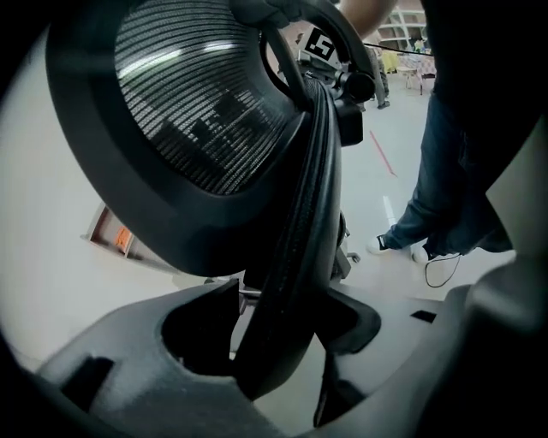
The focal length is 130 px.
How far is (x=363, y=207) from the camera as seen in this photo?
957mm

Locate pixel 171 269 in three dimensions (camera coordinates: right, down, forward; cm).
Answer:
(-69.6, 36.0, 71.2)

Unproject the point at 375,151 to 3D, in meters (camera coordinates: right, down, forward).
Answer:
(1.083, -0.700, 1.086)

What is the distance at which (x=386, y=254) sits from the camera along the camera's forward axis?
0.733 m

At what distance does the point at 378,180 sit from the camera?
3.194 feet

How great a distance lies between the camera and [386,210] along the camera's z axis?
2.782ft

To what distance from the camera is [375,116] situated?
128.6cm

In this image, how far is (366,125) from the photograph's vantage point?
1.296m

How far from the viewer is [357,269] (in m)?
0.783

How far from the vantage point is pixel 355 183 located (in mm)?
1073

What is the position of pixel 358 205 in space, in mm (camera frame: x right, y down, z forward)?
(716, -98, 983)

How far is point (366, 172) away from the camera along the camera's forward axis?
3.478ft

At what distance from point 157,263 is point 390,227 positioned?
1656mm
